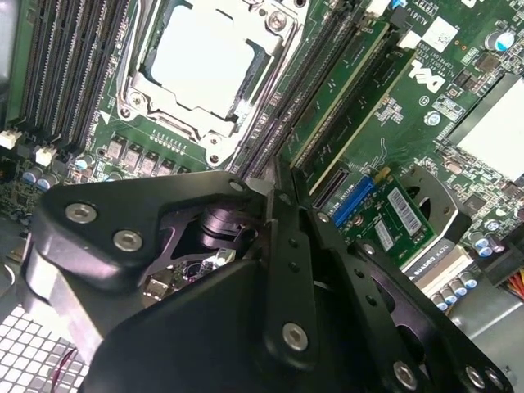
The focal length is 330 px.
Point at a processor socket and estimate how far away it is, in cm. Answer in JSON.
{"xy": [211, 60], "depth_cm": 16.0}
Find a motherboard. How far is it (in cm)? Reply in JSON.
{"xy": [430, 145], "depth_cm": 18.4}
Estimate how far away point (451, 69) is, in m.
0.163
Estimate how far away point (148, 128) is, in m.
0.187
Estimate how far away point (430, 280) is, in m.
0.219
